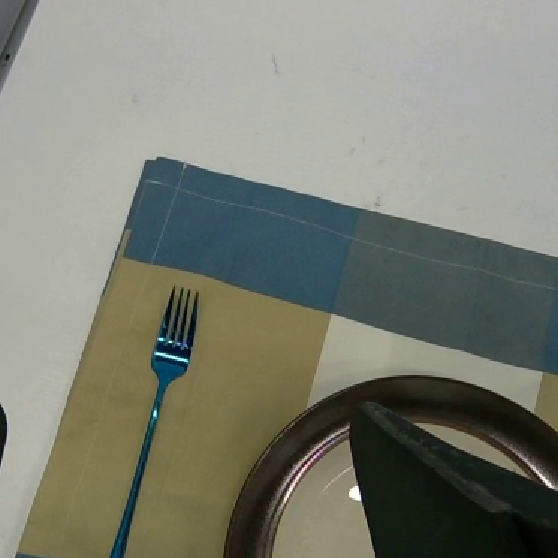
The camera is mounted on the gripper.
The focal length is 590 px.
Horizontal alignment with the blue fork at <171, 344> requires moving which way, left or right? left
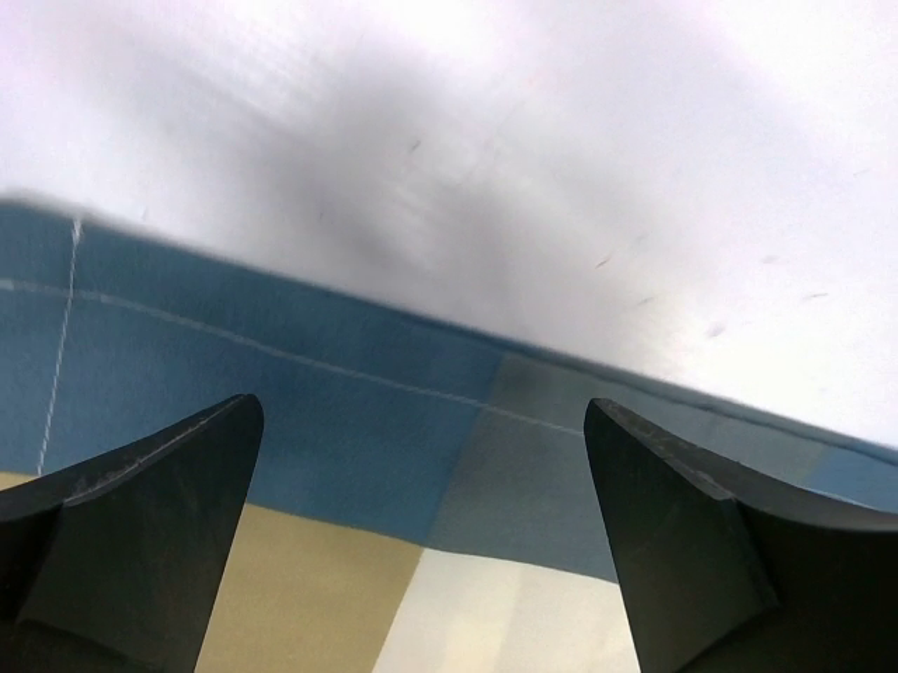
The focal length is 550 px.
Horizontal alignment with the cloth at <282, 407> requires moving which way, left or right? left
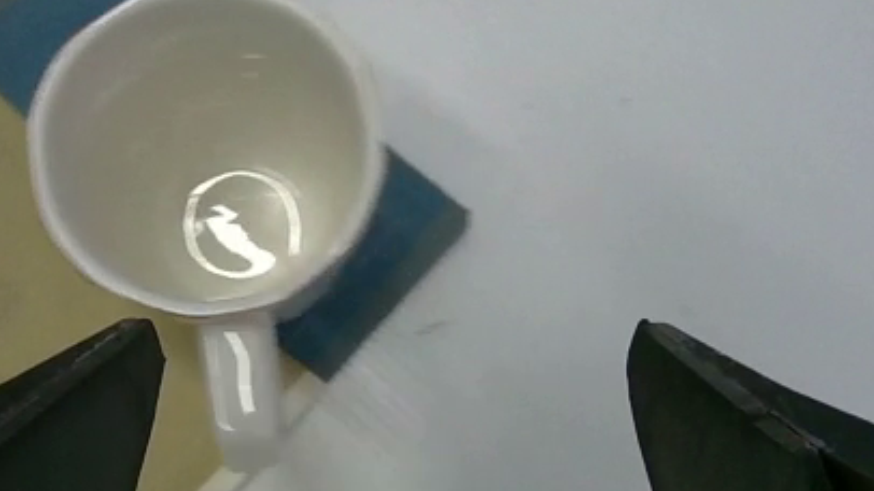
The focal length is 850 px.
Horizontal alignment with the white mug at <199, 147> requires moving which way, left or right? left
